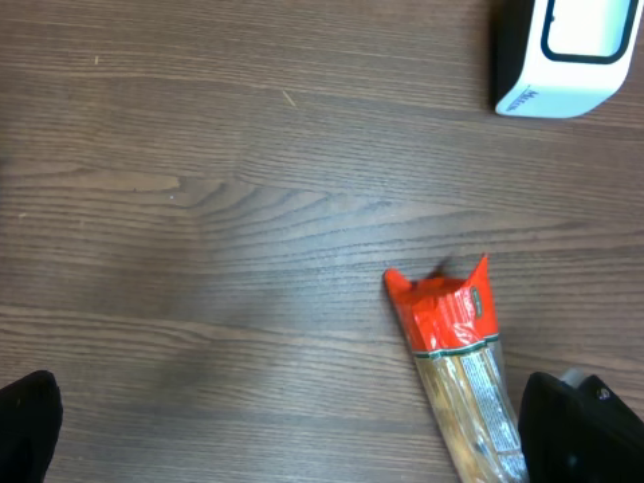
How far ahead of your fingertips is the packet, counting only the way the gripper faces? 21.4 centimetres
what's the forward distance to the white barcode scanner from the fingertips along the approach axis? 31.2 centimetres
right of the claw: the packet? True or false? true
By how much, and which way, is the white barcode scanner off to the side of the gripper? right: 22.4 centimetres
